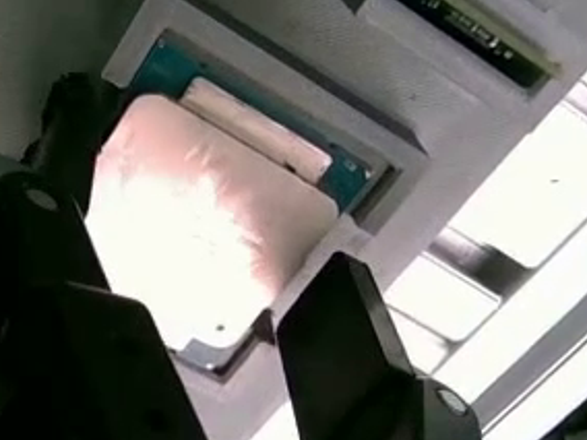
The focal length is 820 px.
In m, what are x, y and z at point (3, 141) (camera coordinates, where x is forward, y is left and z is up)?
(0.150, 0.055, 0.015)

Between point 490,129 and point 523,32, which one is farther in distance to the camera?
point 490,129

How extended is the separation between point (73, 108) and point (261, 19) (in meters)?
0.036

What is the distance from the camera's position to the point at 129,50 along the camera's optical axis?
133 mm

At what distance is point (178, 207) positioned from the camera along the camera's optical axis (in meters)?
0.144

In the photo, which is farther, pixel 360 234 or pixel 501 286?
pixel 501 286

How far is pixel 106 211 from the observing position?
0.142 metres

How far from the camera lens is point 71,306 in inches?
3.48

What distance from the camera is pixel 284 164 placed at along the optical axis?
14.4 centimetres

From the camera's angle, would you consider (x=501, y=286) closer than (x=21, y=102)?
No

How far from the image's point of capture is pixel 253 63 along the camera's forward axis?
137 mm

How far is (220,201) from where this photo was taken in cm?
14.4

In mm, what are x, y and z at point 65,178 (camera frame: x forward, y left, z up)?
(122, 35, 6)

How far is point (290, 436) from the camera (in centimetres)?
20.0

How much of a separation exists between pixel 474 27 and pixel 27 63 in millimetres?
75

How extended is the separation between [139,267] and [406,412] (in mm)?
55

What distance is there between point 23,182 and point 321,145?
55mm

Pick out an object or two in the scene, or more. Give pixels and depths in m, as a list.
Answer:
- cpu (203, 224): 0.146 m
